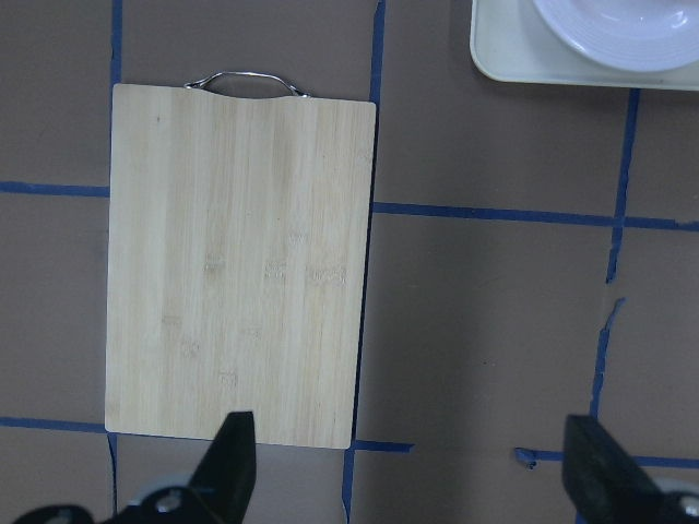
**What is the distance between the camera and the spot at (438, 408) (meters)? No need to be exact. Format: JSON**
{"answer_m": 0.50}

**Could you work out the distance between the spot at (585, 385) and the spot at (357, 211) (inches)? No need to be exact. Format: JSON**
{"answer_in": 11}

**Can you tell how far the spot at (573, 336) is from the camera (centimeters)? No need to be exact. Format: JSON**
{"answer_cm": 49}

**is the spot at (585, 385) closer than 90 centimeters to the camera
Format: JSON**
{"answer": true}

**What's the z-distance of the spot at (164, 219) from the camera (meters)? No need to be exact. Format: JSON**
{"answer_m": 0.47}

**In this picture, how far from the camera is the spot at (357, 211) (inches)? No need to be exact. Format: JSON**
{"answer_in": 19}

